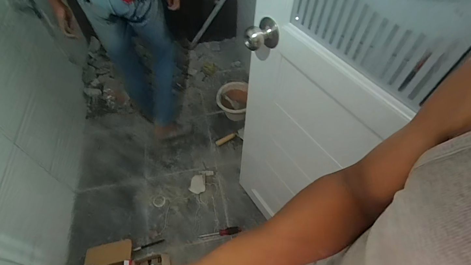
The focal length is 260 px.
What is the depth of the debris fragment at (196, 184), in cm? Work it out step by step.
Edges: (197, 174), (197, 194)
True size ≈ 10.7 cm
Size in pixels = 194 - 174 = 20 px
Distance from the camera = focal length × true size / size in pixels = 260 × 10.7 / 20 = 139.1 cm
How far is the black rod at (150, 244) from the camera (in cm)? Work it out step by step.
Edges: (132, 250), (164, 239)
True size ≈ 16.0 cm
Size in pixels = √((164 - 132)² + (250 - 239)²) = 34 px
Distance from the camera = focal length × true size / size in pixels = 260 × 16.0 / 34 = 122.4 cm
